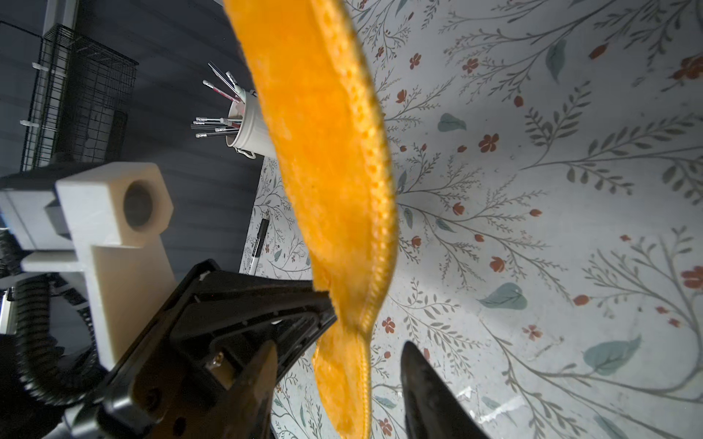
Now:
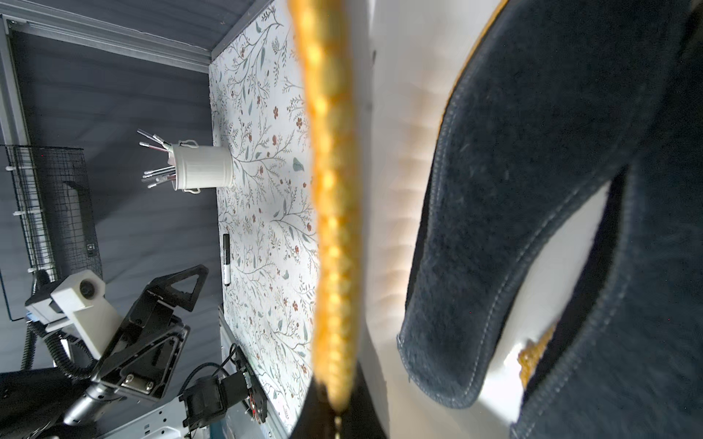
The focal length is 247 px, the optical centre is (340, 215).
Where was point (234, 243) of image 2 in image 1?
[275, 231]
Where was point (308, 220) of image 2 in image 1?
[458, 198]
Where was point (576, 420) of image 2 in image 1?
out of view
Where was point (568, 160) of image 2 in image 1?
out of view
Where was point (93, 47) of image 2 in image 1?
out of view
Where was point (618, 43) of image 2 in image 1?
out of view
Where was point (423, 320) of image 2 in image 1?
out of view
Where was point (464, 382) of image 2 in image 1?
out of view
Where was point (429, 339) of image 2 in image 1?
out of view
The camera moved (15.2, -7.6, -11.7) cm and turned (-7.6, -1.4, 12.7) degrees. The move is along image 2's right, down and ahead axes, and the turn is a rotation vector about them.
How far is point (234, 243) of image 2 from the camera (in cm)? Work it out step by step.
Same point in image 1: (275, 231)
Lens distortion: small
Without the rotation = (275, 231) rotated by (7.6, 1.4, -12.7) degrees = (283, 212)
Parallax in x = 283 - 234 = 49 px
Pixels from centre = 283 - 340 = -57 px
Depth = (focal length · move right - pixels from centre · move ahead) / parallax = (247 · 15.2 - (-57) · (-11.7)) / 49 = (3754.4 - 666.9) / 49 = 3087.5 / 49 = 63.0 cm
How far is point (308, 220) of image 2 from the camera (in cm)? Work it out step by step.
Same point in image 1: (458, 198)
Lens distortion: small
Without the rotation = (458, 198) rotated by (7.6, 1.4, -12.7) degrees = (458, 137)
Parallax in x = 458 - 308 = 150 px
Pixels from centre = 458 - 340 = 118 px
Depth = (focal length · move right - pixels from centre · move ahead) / parallax = (247 · 15.2 - 118 · (-11.7)) / 150 = (3754.4 - (-1380.6)) / 150 = 5135 / 150 = 34.2 cm
